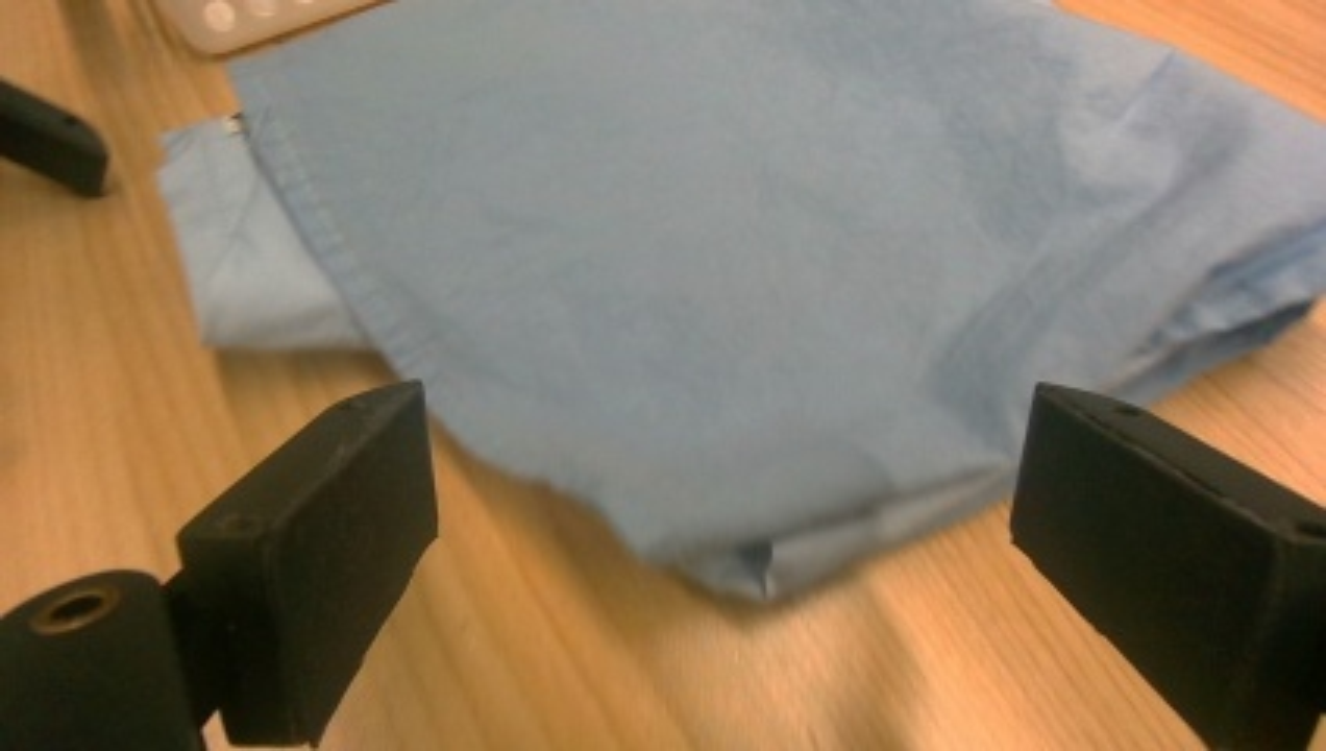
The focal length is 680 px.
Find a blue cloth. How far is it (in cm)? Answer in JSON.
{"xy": [752, 267], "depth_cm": 16.6}
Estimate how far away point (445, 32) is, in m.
0.227
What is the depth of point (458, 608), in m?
0.136
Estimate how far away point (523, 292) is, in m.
0.165
